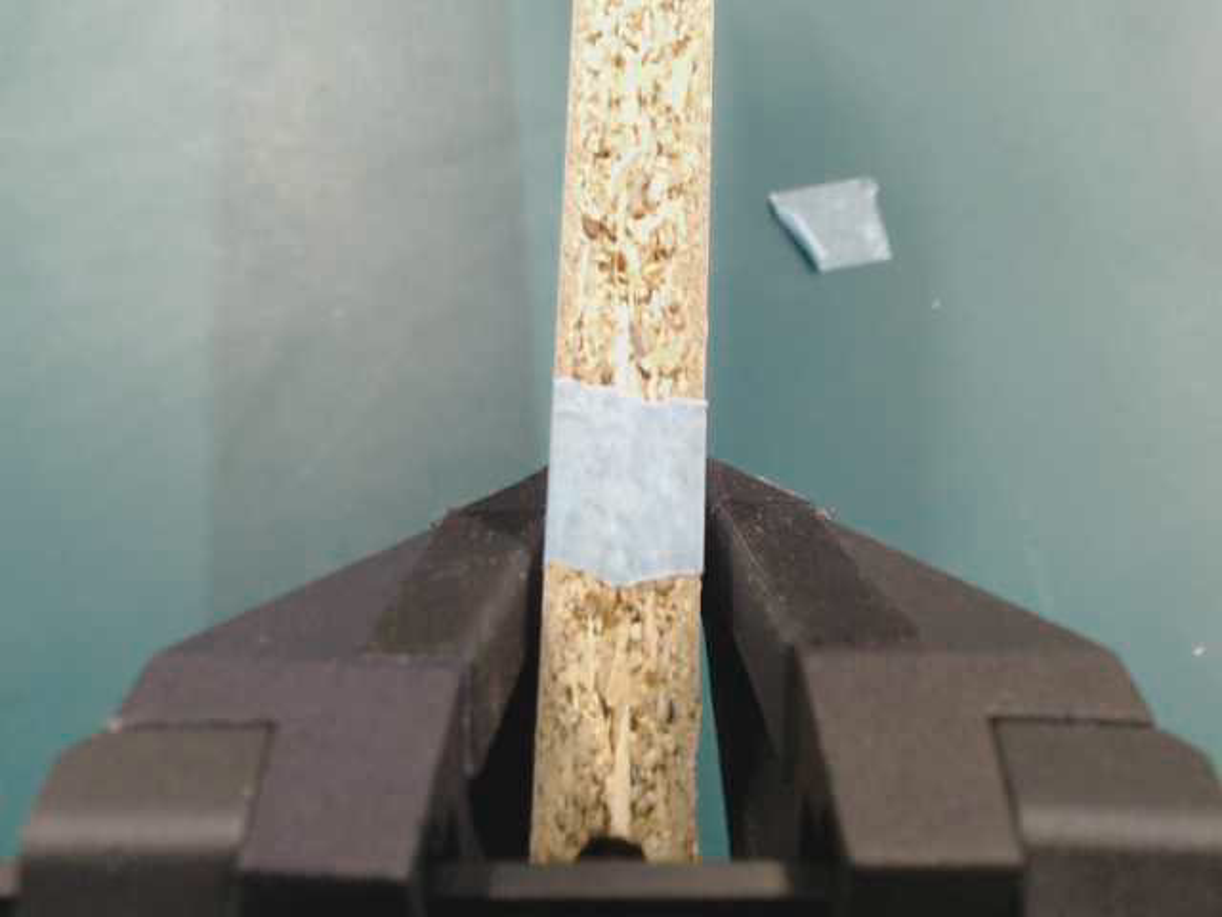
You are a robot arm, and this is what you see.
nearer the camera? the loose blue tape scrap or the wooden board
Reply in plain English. Looking at the loose blue tape scrap and the wooden board, the camera sits closer to the wooden board.
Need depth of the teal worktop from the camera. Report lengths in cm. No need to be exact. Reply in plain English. The teal worktop has a depth from the camera of 22 centimeters.
